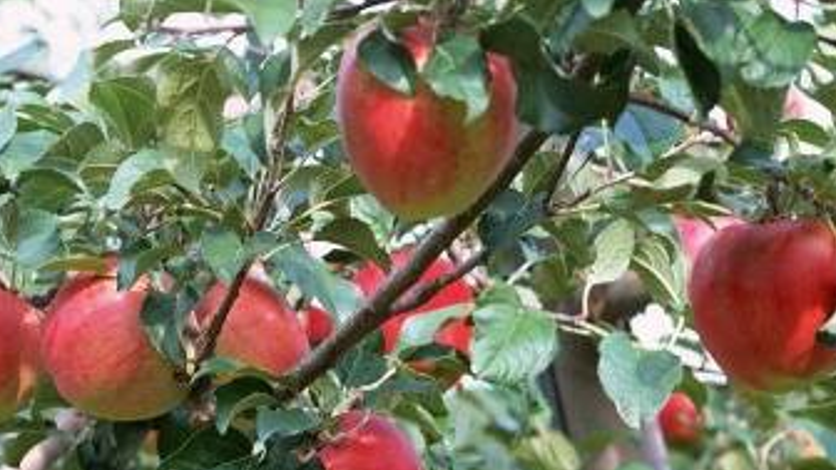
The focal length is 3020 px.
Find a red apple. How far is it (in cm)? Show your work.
Position in the image: (424, 133)
Endpoints: (339, 88), (498, 172)
Size in the image = √((498 - 339)² + (172 - 88)²) = 180 px
Real size ≈ 8.1 cm
Distance = focal length × real size / size in the image = 3020 × 8.1 / 180 = 135.9 cm
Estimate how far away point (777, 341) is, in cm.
149.4
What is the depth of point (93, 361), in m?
1.534
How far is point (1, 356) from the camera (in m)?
1.651
